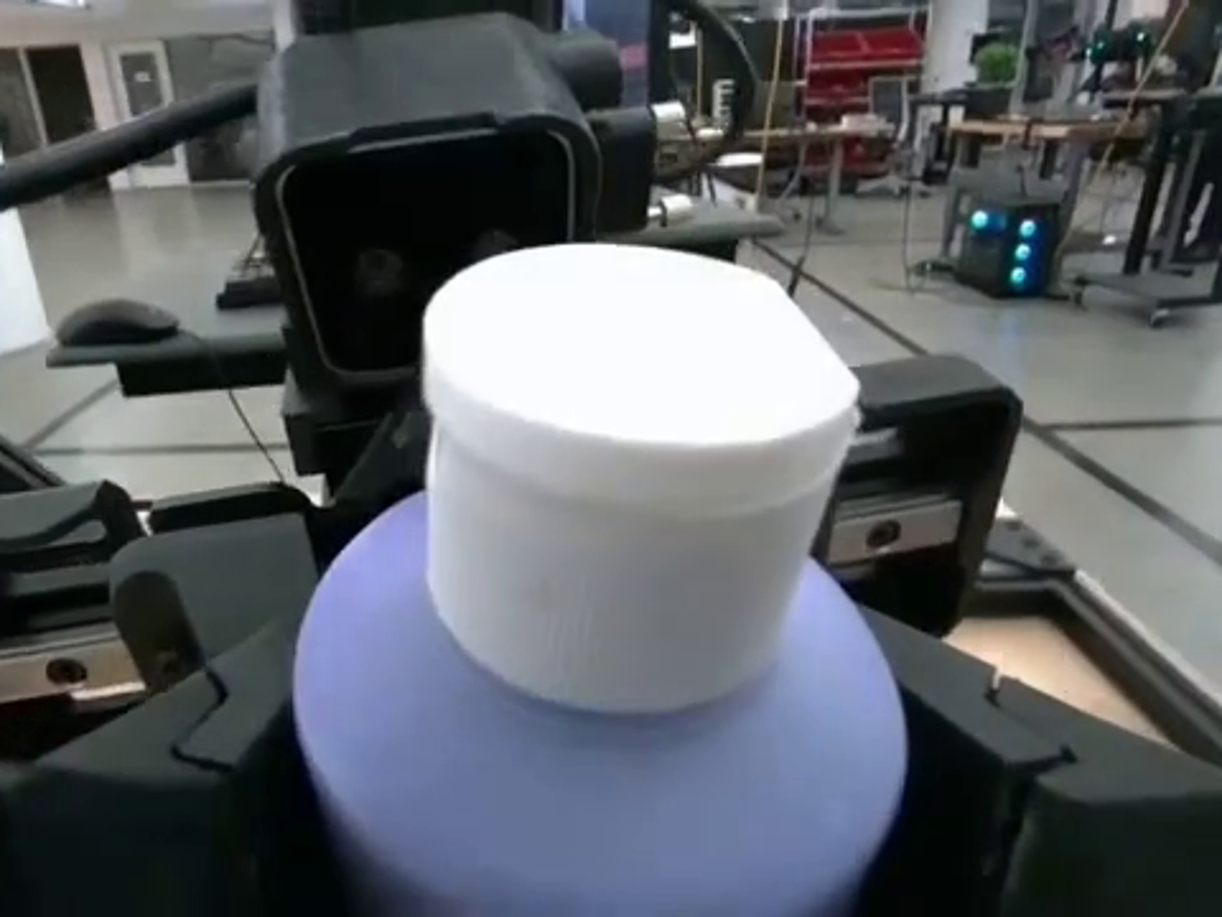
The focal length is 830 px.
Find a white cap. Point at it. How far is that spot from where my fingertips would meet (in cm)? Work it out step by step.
Where the fingertips would meet: at (574, 601), depth ≈ 10.9 cm
White cap: at (637, 383), depth ≈ 5.2 cm
Ahead = object depth - fingertip depth = 5.2 - 10.9 = -5.7 cm
Right of the fingertips ≈ -0.1 cm
Down from the fingertips ≈ -2.3 cm
Distance = √(ahead² + right² + down²) = √((-5.7)² + (-0.1)² + (-2.3)²) = 6.1 cm
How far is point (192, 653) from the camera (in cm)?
12.0
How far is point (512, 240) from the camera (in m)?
0.13
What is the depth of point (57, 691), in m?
0.14
